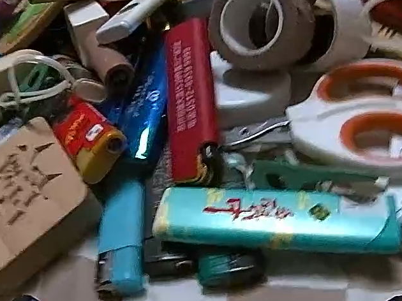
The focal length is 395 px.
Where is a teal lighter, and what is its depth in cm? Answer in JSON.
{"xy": [275, 229], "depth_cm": 12.2}
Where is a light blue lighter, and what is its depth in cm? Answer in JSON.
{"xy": [119, 238], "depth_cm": 14.5}
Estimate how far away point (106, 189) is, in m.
0.163
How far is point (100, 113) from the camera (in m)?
0.187
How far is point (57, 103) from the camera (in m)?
0.195
